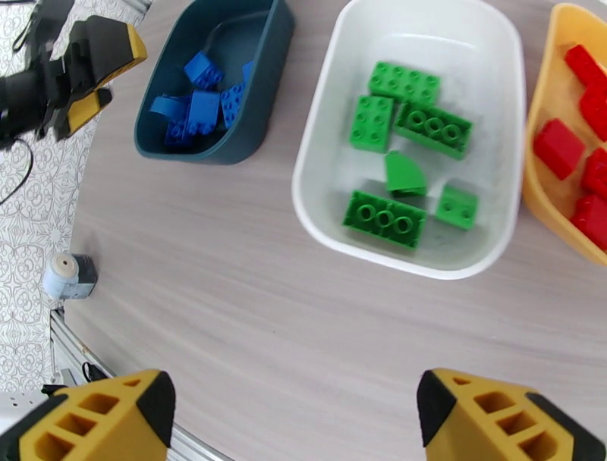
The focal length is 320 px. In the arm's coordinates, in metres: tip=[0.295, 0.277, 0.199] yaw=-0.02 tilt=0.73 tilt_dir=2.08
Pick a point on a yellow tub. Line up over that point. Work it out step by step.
Yellow tub: pixel (553, 191)
Going straight down, the gripper lands at: (395, 317)
Offset right in the picture ≈ 0.155 m
Offset up in the picture ≈ 0.100 m
Picture right, in the arm's axes = (cos(yaw), sin(yaw)) = (cos(-0.02), sin(-0.02)) = (1.000, -0.020)
Picture up, in the arm's axes = (-sin(yaw), cos(yaw)) = (0.020, 1.000)
Move = offset right × picture right + offset up × picture up = 0.155 × (1.000, -0.020) + 0.100 × (0.020, 1.000) = (0.157, 0.097) m
Target = tip + move = (0.295, 0.277) + (0.157, 0.097) = (0.452, 0.374) m
Length of the move = √(0.157² + 0.097²) = 0.185 m
Lined up to begin with (within 0.02 m)? 0.185 ≥ 0.02, so no
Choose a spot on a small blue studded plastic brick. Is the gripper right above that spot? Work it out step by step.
Small blue studded plastic brick: pixel (201, 70)
Going straight down, the gripper lands at: (395, 317)
Offset right in the picture ≈ -0.195 m
Offset up in the picture ≈ 0.274 m
Picture right, in the arm's axes = (cos(yaw), sin(yaw)) = (cos(-0.02), sin(-0.02)) = (1.000, -0.020)
Picture up, in the arm's axes = (-sin(yaw), cos(yaw)) = (0.020, 1.000)
Move = offset right × picture right + offset up × picture up = -0.195 × (1.000, -0.020) + 0.274 × (0.020, 1.000) = (-0.190, 0.278) m
Target = tip + move = (0.295, 0.277) + (-0.190, 0.278) = (0.105, 0.555) m
Length of the move = √((-0.190)² + 0.278²) = 0.337 m
Lined up (within 0.02 m)? 0.337 ≥ 0.02, so no
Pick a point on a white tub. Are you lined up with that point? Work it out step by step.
White tub: pixel (460, 40)
Going straight down, the gripper lands at: (395, 317)
Offset right in the picture ≈ 0.095 m
Offset up in the picture ≈ 0.261 m
Picture right, in the arm's axes = (cos(yaw), sin(yaw)) = (cos(-0.02), sin(-0.02)) = (1.000, -0.020)
Picture up, in the arm's axes = (-sin(yaw), cos(yaw)) = (0.020, 1.000)
Move = offset right × picture right + offset up × picture up = 0.095 × (1.000, -0.020) + 0.261 × (0.020, 1.000) = (0.100, 0.259) m
Target = tip + move = (0.295, 0.277) + (0.100, 0.259) = (0.395, 0.536) m
Length of the move = √(0.100² + 0.259²) = 0.278 m
Lined up (within 0.02 m)? 0.278 ≥ 0.02, so no
